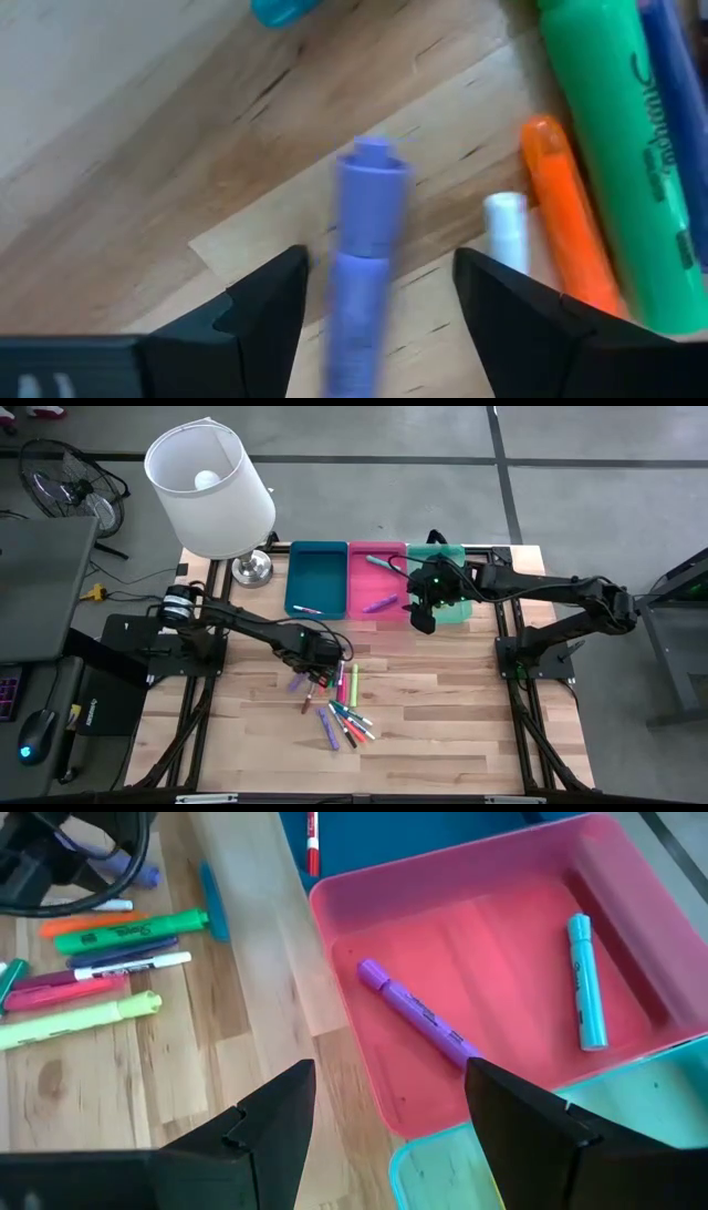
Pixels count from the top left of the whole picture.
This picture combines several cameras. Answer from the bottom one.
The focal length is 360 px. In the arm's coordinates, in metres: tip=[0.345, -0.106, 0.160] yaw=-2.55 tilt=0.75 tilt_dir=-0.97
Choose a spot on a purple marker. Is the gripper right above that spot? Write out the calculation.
Purple marker: pixel (421, 1016)
Spot straight below the gripper: (377, 1122)
Error right in the picture: about 0.033 m
Error up in the picture: about 0.076 m
Picture right, in the arm's axes = (cos(yaw), sin(yaw)) = (cos(-2.55), sin(-2.55)) = (-0.830, -0.558)
Picture up, in the arm's axes = (-sin(yaw), cos(yaw)) = (0.558, -0.830)
Move = error right * picture right + error up * picture up = 0.033 * (-0.830, -0.558) + 0.076 * (0.558, -0.830) = (0.015, -0.081) m
Goal = tip + move = (0.345, -0.106) + (0.015, -0.081) = (0.360, -0.187) m
Length of the move = sqrt(0.015^2 + (-0.081)^2) = 0.082 m
Lined up (within 0.02 m)? 0.082 >= 0.02, so no
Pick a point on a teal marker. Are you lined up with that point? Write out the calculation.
Teal marker: pixel (585, 984)
Spot straight below the gripper: (377, 1122)
Error right in the picture: about 0.169 m
Error up in the picture: about 0.107 m
Picture right, in the arm's axes = (cos(yaw), sin(yaw)) = (cos(-2.55), sin(-2.55)) = (-0.830, -0.558)
Picture up, in the arm's axes = (-sin(yaw), cos(yaw)) = (0.558, -0.830)
Move = error right * picture right + error up * picture up = 0.169 * (-0.830, -0.558) + 0.107 * (0.558, -0.830) = (-0.081, -0.183) m
Goal = tip + move = (0.345, -0.106) + (-0.081, -0.183) = (0.264, -0.289) m
Length of the move = sqrt((-0.081)^2 + (-0.183)^2) = 0.200 m
Lined up (within 0.02 m)? 0.200 >= 0.02, so no
